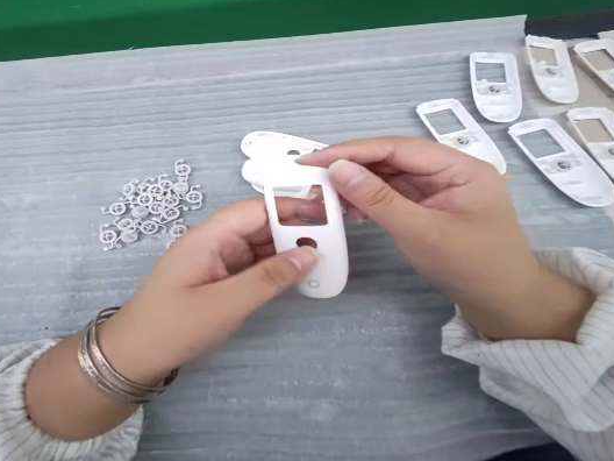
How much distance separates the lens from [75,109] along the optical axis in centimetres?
27.3

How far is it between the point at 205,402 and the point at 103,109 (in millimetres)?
303

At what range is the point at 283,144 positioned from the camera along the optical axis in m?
0.278

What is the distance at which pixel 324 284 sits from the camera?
7.97 inches

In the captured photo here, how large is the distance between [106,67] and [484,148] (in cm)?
33.5

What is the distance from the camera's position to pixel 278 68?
0.993 feet

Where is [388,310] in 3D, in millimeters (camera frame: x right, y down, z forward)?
(47, 62, 259)

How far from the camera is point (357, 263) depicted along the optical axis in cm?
26.7

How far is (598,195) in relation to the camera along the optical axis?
30.3cm

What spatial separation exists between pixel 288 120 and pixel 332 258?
175 mm

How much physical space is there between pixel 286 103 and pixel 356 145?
6.50 inches

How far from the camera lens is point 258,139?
278 mm

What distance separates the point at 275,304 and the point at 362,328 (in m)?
0.057

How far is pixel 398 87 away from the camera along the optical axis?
0.312 meters

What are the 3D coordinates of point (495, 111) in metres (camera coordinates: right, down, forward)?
(0.152, -0.129, 0.310)

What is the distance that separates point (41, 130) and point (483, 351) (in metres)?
0.365

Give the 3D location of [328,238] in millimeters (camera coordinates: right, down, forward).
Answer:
(10, 4, 188)

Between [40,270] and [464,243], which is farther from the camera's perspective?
[40,270]

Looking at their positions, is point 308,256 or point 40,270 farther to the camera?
point 40,270

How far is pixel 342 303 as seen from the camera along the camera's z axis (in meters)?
0.265
